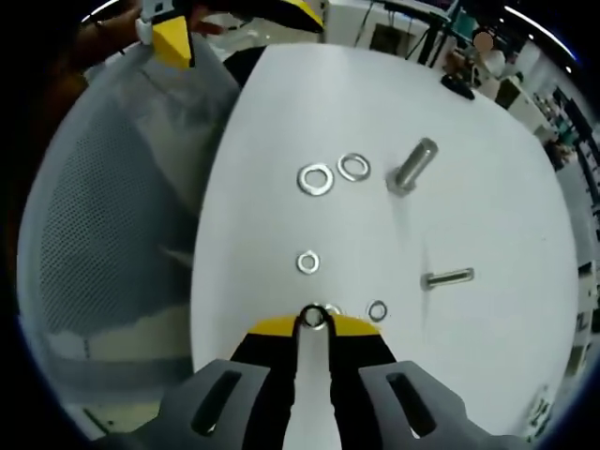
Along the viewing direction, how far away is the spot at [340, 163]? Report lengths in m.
0.20 meters

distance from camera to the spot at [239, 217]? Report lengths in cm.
18 centimeters

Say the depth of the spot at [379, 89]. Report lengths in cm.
25 centimeters

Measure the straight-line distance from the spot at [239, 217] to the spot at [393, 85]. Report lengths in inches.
13 inches

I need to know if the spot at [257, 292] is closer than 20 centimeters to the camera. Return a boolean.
True

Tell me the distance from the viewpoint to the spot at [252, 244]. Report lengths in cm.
17 centimeters

